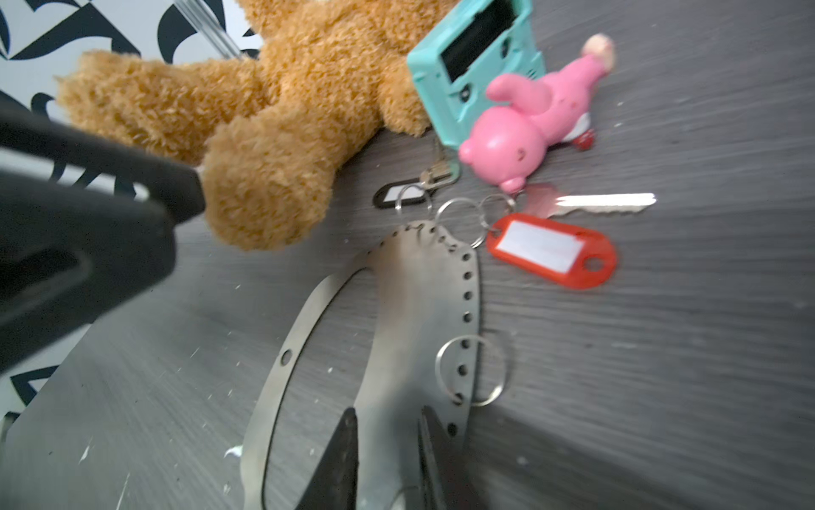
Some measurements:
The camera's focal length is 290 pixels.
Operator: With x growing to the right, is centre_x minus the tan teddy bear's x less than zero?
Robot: No.
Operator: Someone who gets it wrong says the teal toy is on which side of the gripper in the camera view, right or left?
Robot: Left.
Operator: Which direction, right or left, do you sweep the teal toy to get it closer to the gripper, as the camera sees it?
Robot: Left.
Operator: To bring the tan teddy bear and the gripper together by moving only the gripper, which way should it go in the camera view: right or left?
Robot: Left.
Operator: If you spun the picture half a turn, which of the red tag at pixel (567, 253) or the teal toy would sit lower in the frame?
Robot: The teal toy.
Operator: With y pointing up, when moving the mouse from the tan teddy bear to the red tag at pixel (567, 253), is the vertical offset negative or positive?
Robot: Negative.
